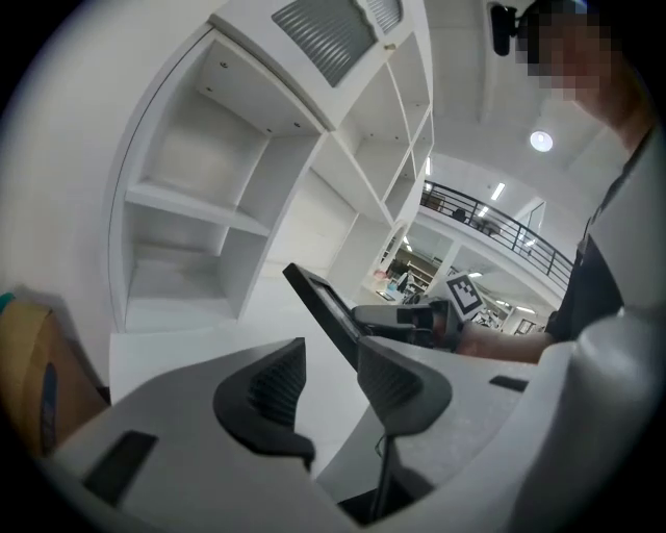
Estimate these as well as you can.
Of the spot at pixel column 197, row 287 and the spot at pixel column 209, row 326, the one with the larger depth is the spot at pixel column 197, row 287.
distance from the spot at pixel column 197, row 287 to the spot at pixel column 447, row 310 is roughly 0.57 metres
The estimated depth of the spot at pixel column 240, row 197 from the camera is 0.43 metres.
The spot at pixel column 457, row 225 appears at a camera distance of 3.56 metres.
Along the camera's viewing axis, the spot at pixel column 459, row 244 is 3.52 metres out.
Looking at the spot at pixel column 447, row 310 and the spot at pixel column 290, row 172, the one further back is the spot at pixel column 290, row 172.
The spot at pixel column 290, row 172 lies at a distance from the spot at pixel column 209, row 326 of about 0.40 metres.
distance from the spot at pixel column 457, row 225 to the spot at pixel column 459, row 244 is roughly 0.52 metres
